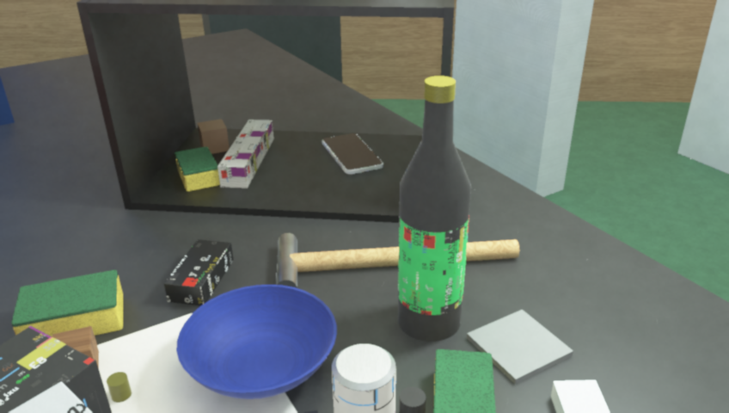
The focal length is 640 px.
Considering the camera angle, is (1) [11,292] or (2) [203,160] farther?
(2) [203,160]

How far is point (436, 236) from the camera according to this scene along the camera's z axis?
2.200ft

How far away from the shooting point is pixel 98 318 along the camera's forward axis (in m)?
0.750

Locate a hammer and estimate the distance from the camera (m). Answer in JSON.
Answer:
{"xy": [367, 257], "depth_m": 0.856}

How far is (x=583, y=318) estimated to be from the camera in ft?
2.542

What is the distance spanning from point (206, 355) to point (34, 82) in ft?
3.777

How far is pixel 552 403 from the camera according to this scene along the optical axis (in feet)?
2.168

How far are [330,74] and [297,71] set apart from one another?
1131 mm

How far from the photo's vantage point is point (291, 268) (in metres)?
0.831

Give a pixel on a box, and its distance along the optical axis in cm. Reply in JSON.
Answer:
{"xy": [199, 273], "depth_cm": 81.6}

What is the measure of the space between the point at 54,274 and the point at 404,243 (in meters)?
0.496

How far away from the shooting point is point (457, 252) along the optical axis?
2.268 ft

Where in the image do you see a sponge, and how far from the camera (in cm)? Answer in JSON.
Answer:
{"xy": [71, 305], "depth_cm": 74.7}

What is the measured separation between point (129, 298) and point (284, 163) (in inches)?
15.42

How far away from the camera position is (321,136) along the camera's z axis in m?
1.219

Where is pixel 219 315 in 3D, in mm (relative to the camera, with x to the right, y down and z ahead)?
(-167, 126, 740)

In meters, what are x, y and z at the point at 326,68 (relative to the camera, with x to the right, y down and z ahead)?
(-0.160, -0.576, 2.676)

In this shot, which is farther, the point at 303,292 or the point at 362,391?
the point at 303,292

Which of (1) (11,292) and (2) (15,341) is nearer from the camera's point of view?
(2) (15,341)

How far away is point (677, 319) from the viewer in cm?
77.1
